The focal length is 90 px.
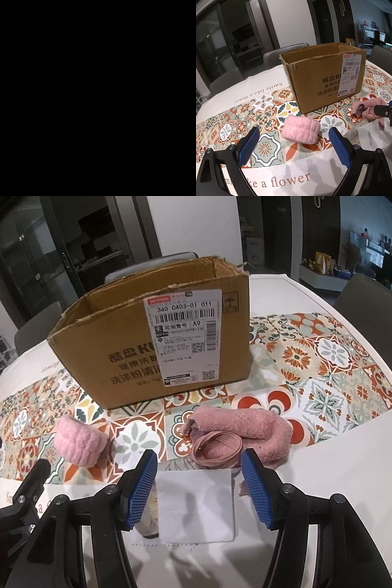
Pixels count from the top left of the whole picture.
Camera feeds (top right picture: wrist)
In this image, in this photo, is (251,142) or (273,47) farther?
(273,47)

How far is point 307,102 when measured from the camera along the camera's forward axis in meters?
0.235

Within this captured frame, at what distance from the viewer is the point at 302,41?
1240 mm

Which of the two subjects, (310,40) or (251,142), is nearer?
(251,142)

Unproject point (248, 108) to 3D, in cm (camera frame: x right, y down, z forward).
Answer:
(-18.9, 4.0, 34.9)

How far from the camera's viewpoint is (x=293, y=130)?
6.76 inches

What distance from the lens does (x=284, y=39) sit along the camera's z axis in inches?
46.16

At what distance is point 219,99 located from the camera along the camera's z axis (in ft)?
1.669

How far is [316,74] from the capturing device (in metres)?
0.190

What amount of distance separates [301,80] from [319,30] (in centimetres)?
368.9

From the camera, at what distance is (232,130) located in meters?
0.276

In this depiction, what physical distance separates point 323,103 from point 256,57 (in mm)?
3301

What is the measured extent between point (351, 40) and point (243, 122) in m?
2.689

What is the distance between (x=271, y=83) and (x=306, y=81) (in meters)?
0.289

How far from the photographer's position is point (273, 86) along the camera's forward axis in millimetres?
426

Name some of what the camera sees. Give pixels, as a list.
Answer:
- fluffy pink band [300, 129]

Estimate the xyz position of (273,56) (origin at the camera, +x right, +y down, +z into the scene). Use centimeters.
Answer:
(-14.9, -30.1, 62.0)

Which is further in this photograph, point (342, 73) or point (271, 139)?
point (271, 139)
